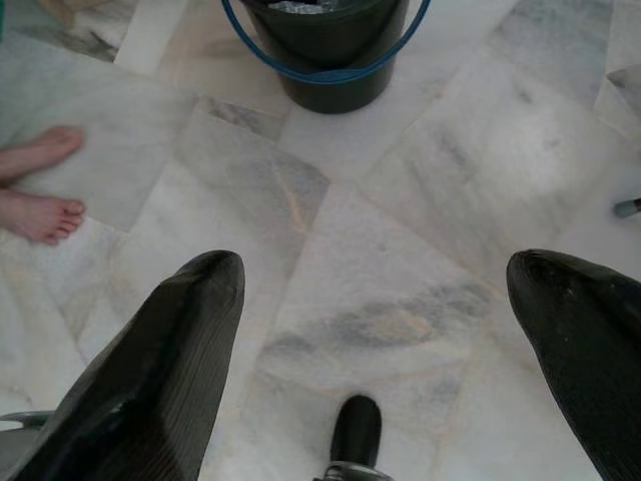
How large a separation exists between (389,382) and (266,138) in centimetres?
49.1

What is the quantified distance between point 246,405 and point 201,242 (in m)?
0.30

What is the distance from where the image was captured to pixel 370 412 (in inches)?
25.08

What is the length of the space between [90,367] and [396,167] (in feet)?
2.35

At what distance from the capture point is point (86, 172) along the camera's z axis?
829mm

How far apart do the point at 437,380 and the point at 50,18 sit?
1.13m

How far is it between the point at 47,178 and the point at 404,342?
30.76 inches

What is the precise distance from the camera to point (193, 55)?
85.9cm

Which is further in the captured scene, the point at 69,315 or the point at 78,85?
the point at 78,85

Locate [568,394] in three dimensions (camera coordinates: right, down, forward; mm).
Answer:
(48, 29, 79)

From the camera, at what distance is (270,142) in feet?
2.56

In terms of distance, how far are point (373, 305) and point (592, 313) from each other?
2.051 ft

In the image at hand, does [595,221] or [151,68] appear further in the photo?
[151,68]

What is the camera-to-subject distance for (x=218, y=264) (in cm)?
8.8

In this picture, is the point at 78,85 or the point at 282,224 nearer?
the point at 282,224

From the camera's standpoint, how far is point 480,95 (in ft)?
2.46

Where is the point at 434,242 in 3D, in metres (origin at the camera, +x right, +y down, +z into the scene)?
(0.195, -0.001, 0.699)

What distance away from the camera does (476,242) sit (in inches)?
27.21

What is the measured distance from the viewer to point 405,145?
74.5cm

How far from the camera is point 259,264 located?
726mm

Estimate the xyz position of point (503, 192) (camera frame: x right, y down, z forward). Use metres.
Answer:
(0.317, -0.087, 0.706)
